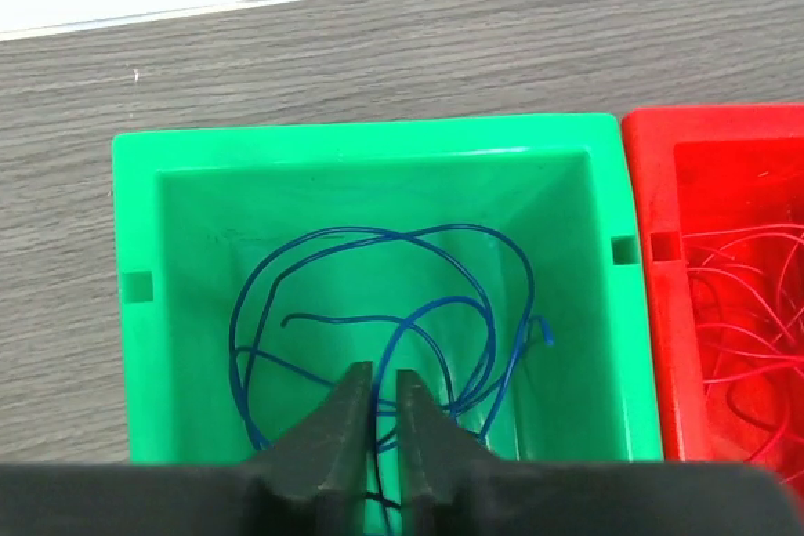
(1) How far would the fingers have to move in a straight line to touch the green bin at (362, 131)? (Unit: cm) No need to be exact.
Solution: roughly 7cm
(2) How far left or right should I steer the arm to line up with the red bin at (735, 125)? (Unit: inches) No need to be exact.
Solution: 3in to the right
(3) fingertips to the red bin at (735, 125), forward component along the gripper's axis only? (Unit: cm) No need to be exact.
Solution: roughly 4cm
